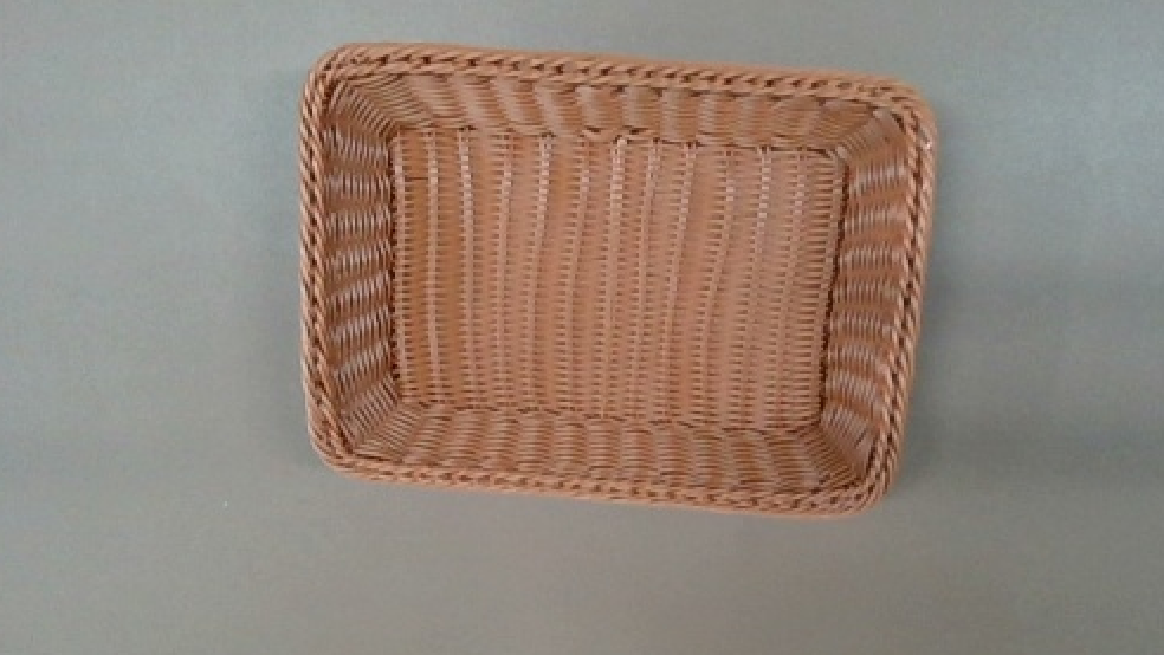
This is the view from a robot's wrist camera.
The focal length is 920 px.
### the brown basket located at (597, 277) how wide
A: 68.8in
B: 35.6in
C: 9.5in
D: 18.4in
C

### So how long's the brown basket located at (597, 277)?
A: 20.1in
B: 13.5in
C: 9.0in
B

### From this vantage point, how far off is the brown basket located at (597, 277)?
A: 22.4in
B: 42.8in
A

